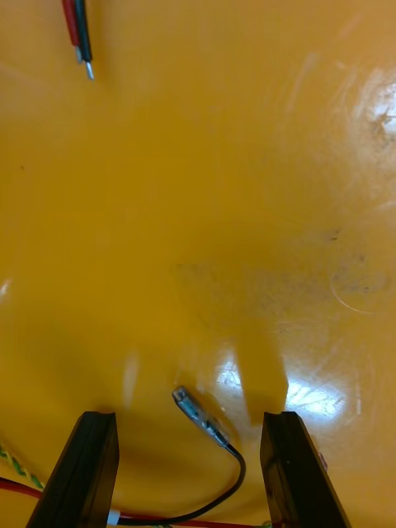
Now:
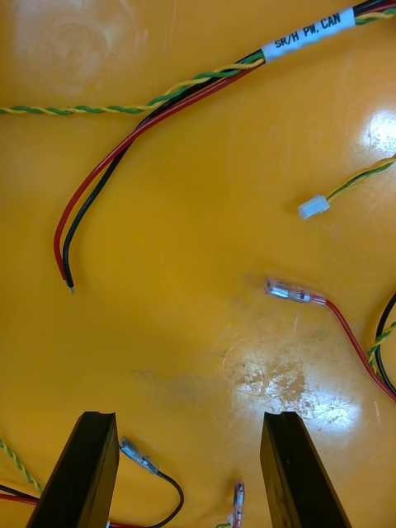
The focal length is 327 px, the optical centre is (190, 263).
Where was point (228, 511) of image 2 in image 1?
hidden
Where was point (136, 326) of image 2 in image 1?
[196, 173]
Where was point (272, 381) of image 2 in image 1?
out of view
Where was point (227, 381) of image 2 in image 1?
[331, 287]
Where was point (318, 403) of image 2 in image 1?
out of view
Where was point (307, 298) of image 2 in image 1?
out of view
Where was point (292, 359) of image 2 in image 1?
out of view
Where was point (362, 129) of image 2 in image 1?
out of view
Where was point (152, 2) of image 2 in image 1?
out of view
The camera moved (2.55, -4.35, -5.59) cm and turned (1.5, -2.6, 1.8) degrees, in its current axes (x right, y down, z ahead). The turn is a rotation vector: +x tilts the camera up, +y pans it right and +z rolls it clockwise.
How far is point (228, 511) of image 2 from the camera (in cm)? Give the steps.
In image 1: hidden, so can't triangulate
Depth by eye ≈ 17.4 cm
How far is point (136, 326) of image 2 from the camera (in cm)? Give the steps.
In image 1: (196, 173)
Lens distortion: small
With the camera's turn undone = (196, 173) rotated by (-1.5, 2.6, -1.8) degrees = (208, 182)
Disparity in y = 182 - 326 = -144 px
Pixels from centre = 182 - 263 = -81 px
Depth = (focal length · move down - pixels from centre · move ahead) / disparity = (327 · (-4.35) - (-81) · (-5.59)) / (-144) = (-1422.45 - 452.79) / (-144) = -1875.24 / (-144) = 13.0 cm
